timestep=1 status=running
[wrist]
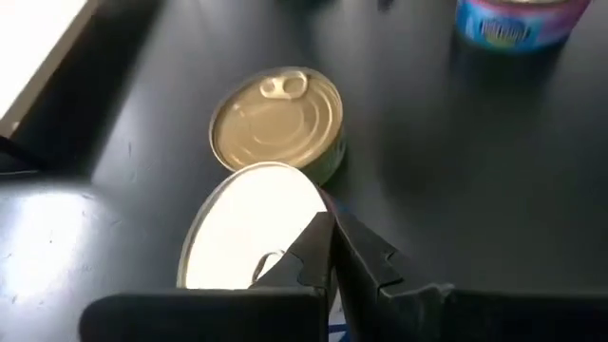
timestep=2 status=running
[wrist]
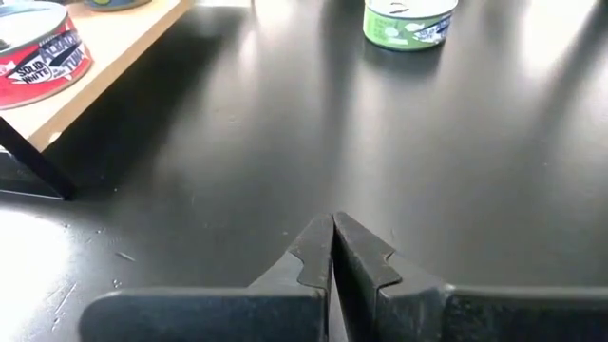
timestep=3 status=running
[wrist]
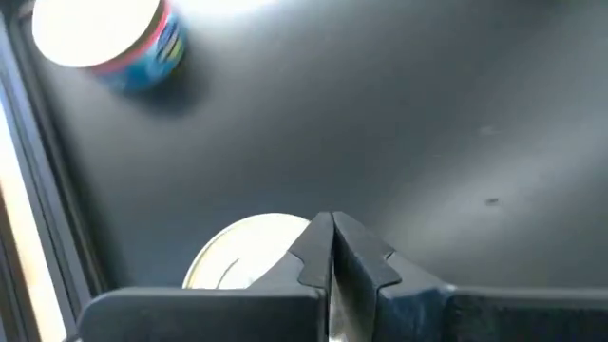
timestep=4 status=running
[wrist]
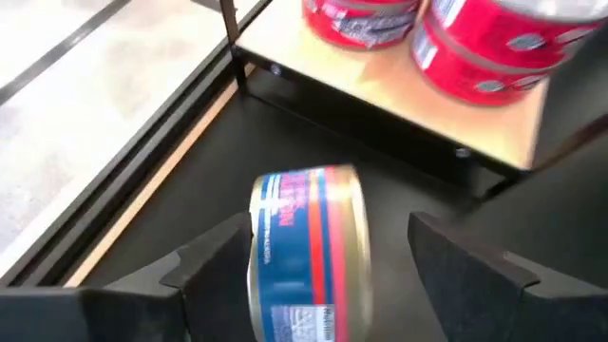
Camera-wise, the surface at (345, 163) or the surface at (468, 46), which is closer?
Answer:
I'd say the surface at (468, 46).
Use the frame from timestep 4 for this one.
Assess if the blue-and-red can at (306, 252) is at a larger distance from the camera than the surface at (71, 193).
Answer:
no
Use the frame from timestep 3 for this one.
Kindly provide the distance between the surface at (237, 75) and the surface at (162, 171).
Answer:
It's about 0.086 m.
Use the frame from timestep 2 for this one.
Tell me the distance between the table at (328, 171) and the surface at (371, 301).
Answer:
I get 0.137 m.
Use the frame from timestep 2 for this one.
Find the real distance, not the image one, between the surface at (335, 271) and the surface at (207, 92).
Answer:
Around 0.219 m, point to point.
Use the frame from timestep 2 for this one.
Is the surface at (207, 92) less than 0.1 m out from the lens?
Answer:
no
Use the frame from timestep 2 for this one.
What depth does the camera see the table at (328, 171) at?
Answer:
That's 0.197 m.
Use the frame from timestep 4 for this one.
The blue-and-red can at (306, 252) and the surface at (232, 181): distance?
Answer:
Around 0.121 m, point to point.
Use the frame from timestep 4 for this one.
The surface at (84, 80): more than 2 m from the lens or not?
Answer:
no
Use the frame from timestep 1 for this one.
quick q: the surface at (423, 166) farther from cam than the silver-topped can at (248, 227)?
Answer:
yes
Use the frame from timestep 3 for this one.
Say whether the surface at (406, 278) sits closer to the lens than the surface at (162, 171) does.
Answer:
yes
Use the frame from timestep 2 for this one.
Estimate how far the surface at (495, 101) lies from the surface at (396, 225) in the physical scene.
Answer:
Roughly 0.143 m.
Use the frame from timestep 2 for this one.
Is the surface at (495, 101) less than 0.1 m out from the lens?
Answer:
no
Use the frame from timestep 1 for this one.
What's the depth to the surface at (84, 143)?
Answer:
0.273 m or so.
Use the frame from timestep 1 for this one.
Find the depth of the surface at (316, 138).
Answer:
I'd say 0.179 m.
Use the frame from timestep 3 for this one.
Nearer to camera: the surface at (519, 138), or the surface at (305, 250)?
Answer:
Pretty sure it's the surface at (305, 250).
